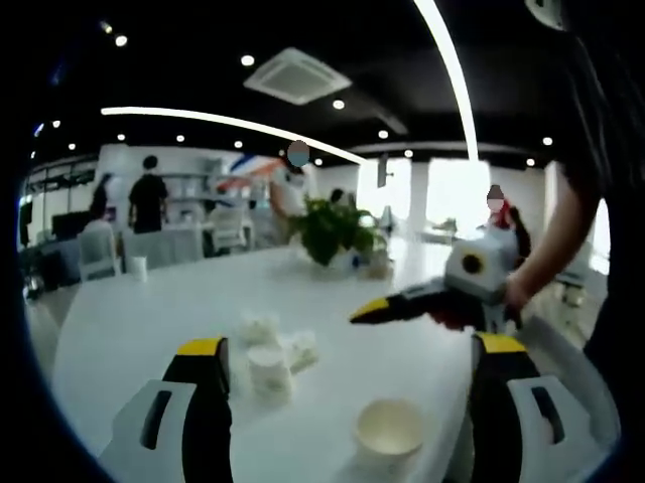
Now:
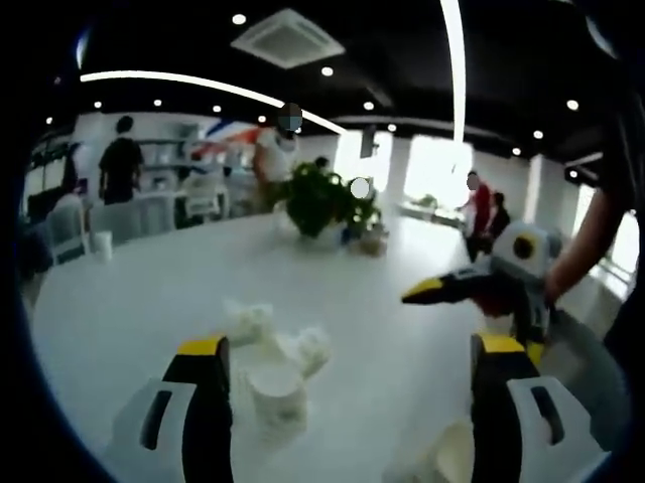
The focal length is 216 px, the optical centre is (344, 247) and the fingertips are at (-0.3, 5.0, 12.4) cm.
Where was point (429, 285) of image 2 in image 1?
[376, 305]
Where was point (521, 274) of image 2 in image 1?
[473, 288]
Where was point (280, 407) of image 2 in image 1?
[267, 377]
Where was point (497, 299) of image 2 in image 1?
[455, 314]
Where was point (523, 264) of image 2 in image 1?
[474, 278]
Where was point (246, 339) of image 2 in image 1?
[254, 341]
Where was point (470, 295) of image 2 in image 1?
[426, 311]
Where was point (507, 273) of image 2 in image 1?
[459, 288]
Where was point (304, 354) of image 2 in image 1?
[295, 349]
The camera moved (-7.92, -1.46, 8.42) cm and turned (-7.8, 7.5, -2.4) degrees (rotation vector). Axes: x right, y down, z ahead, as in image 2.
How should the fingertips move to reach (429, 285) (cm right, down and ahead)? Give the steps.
Same point in image 1: (376, 305)
Lens distortion: small
With the camera's turn undone = (376, 305) rotated by (7.8, -7.5, 2.4) degrees = (345, 275)
Disparity in x = 345 − 429 = -84 px
Pixels from centre = 345 − 344 = 1 px
Depth = (focal length × move right − pixels from centre × move ahead) / disparity = (216 × (-7.92) − 1 × 8.42) / (-84) = (-1710.72 − 8.42) / (-84) = -1719.14 / (-84) = 20.5 cm
Right of the camera ≈ 8.7 cm
Down from the camera ≈ 3.9 cm
Offset = (right, down, depth) − fingertips = (8.7, 3.9, 20.5) − (-0.3, 5.0, 12.4) = (9.0, -1.1, 8.1) cm
Would closing now pinch that exact spot? no
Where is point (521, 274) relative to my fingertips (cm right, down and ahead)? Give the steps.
Same point in image 1: (473, 288)
Lens distortion: too large to triangulate
Estimated depth ≈ 17.8 cm
Right of the camera ≈ 19.7 cm
Down from the camera ≈ 3.0 cm
Offset = (right, down, depth) − fingertips = (19.7, 3.0, 17.8) − (-0.3, 5.0, 12.4) = (20.0, -2.0, 5.4) cm
Would closing now pinch that exact spot? no
